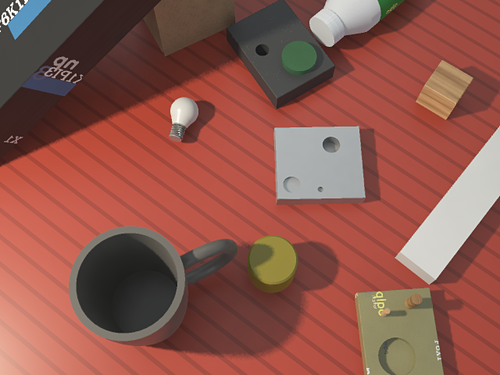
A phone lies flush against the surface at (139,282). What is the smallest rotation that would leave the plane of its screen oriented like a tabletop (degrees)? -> Around 0 degrees.
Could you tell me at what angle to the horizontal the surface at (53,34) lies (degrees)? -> Around 34 degrees.
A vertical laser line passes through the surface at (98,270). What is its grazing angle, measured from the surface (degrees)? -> Around 4 degrees.
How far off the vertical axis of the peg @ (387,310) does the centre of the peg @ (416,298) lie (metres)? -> Around 0.022m.
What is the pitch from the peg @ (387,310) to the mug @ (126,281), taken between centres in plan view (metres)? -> Around 0.180m.
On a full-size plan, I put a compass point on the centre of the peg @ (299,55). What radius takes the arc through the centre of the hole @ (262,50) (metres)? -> Around 0.033m.
